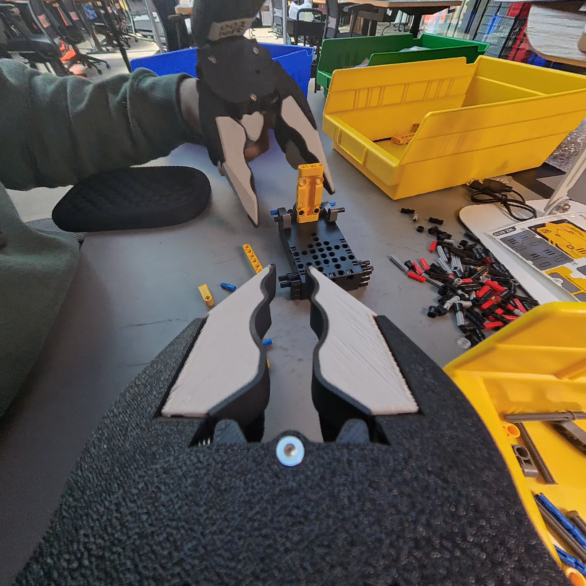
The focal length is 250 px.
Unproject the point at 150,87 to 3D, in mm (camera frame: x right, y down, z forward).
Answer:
(-159, -229, 274)

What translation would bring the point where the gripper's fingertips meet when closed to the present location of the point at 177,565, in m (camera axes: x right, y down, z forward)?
(-0.018, 0.057, -0.115)

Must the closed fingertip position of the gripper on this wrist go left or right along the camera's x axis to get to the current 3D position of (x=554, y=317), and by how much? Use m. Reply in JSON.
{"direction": "right", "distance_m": 0.102}

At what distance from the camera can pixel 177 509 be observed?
0.044 metres

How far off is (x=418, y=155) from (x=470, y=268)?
0.460ft

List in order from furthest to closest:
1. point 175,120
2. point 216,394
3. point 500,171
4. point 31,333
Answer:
point 500,171, point 175,120, point 31,333, point 216,394

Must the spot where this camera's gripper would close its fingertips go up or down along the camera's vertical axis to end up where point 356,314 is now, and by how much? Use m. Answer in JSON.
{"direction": "down", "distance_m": 0.023}

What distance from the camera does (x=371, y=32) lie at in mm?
3096

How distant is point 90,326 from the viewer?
8.31 inches

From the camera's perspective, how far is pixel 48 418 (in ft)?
0.543

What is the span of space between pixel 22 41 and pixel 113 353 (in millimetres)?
4002

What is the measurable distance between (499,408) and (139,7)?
5881 mm

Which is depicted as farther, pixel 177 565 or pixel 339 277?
pixel 339 277

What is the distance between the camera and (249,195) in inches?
9.50

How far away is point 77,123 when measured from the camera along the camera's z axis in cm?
28.2

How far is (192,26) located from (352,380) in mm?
327

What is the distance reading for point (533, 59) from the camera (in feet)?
10.940

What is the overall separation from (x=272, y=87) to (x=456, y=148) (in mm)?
220

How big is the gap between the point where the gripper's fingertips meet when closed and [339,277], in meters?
0.072

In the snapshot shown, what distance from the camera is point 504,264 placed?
246 mm

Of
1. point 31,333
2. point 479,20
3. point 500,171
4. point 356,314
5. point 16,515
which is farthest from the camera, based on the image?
point 479,20

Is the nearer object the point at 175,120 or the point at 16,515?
the point at 16,515

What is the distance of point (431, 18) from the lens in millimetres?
4196

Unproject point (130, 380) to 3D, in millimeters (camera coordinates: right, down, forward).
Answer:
(-120, 65, 182)

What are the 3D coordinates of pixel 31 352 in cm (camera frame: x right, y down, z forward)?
(-18.6, 4.2, 17.5)

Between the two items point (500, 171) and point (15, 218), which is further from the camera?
point (500, 171)

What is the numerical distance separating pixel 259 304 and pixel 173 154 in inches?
17.69
